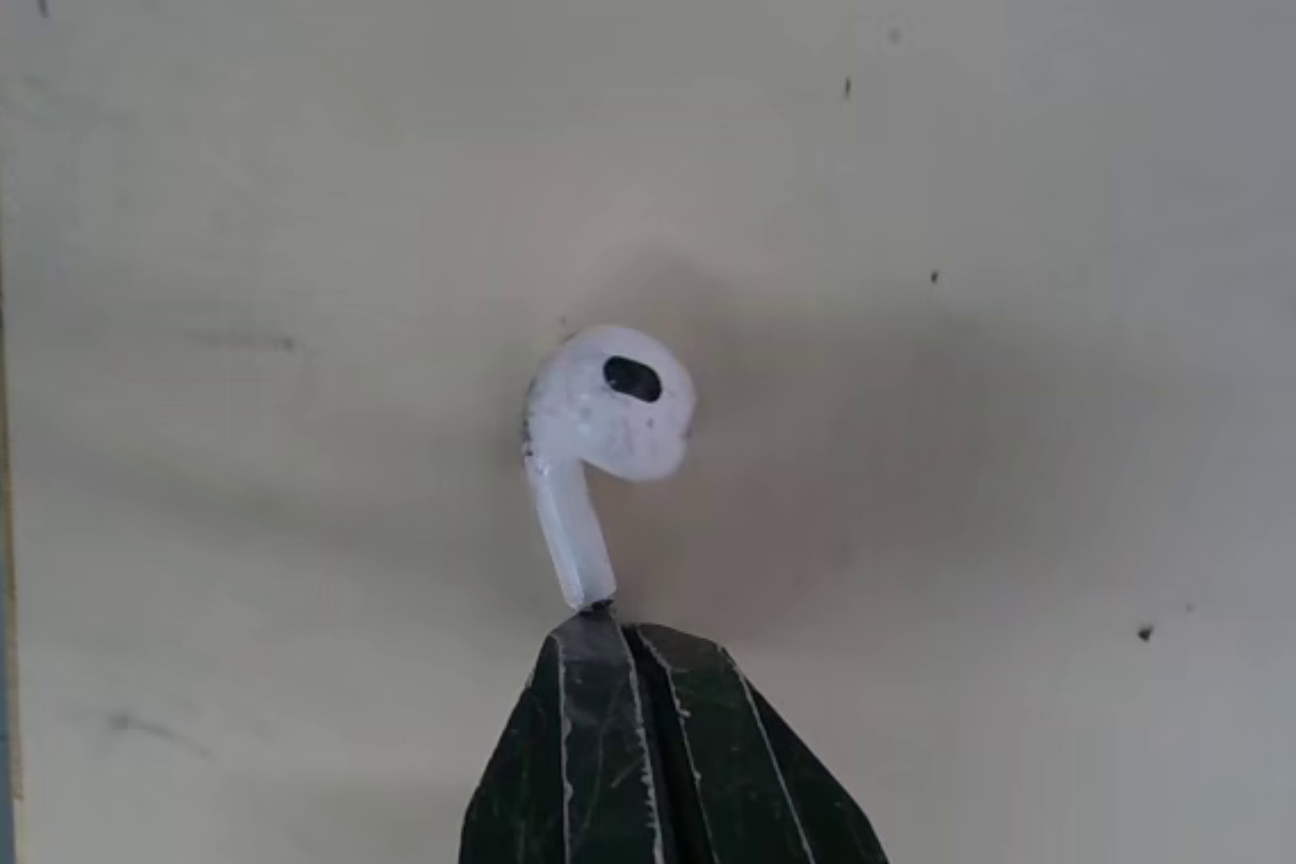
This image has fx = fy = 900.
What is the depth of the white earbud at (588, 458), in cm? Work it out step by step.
Actual size ≈ 2.4 cm
Opposite edges: (546, 541), (650, 337)
Size in the image = √((650 - 546)² + (541 - 337)²) = 229 px
Depth = focal length × actual size / size in the image = 900 × 2.4 / 229 = 9.4 cm
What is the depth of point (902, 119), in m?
0.089
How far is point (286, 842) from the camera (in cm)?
11.4
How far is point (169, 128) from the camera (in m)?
0.088
